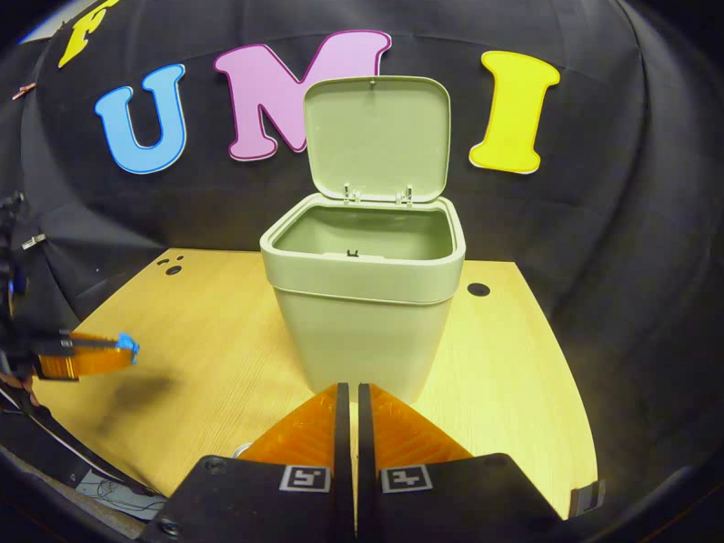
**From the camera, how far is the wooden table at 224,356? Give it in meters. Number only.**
0.455

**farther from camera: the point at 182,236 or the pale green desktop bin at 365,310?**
point at 182,236

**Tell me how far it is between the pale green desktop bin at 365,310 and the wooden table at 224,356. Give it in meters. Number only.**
0.339

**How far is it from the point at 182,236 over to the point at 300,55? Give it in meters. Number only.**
0.664

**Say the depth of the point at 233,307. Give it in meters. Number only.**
0.578

